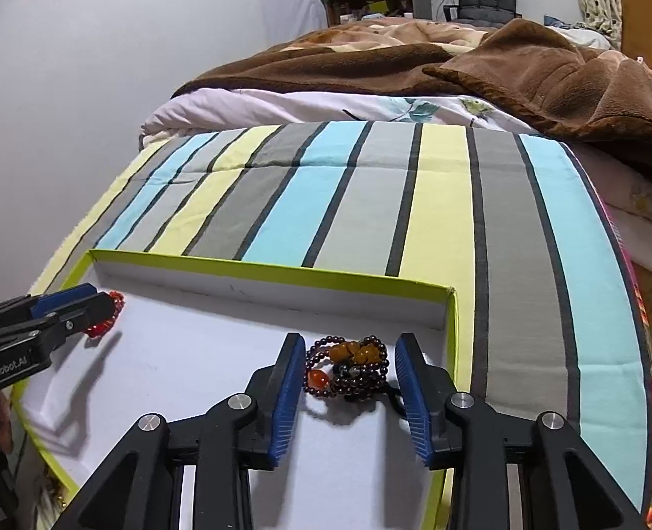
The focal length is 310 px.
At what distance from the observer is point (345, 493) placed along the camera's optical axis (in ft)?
0.338

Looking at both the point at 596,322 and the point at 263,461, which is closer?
the point at 263,461

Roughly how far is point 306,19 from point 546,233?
230.1 cm

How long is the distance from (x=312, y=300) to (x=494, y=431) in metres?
0.108

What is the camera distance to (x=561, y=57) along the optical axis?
329mm

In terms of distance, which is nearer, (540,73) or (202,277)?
(202,277)

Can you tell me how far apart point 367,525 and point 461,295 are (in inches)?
4.91

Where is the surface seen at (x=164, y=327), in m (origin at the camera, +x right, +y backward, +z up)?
(-0.105, -0.177, -0.040)

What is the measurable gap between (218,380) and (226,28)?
1.778 metres

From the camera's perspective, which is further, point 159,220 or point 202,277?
point 159,220

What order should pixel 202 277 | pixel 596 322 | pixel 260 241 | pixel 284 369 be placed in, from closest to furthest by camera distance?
pixel 284 369, pixel 596 322, pixel 202 277, pixel 260 241

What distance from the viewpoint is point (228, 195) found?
10.20 inches

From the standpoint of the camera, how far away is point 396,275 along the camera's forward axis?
173 mm

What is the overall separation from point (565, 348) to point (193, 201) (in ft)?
1.004

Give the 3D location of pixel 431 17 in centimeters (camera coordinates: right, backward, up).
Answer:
(74.5, -164.0, 185.2)

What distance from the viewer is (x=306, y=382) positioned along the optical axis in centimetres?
13.6

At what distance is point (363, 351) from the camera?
121 mm

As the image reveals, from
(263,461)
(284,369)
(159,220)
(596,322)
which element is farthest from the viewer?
(159,220)

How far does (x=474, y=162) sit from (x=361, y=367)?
0.202 m

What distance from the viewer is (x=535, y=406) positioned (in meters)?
0.106

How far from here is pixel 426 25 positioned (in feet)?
2.578

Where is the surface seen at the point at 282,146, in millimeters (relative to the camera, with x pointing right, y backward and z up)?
(-44, -287, 117)

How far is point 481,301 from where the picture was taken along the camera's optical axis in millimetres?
150
